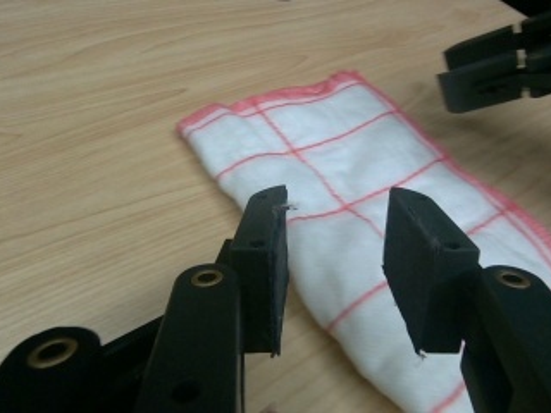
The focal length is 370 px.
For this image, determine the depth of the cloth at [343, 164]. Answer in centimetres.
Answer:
It's roughly 20.1 cm from the lens.
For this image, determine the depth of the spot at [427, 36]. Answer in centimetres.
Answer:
It's roughly 32.5 cm from the lens.
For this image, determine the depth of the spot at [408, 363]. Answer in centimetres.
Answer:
It's roughly 13.1 cm from the lens.
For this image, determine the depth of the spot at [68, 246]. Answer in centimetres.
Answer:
It's roughly 16.6 cm from the lens.
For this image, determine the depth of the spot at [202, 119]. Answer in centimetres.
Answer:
It's roughly 20.6 cm from the lens.
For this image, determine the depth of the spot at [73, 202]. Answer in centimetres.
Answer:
It's roughly 17.9 cm from the lens.
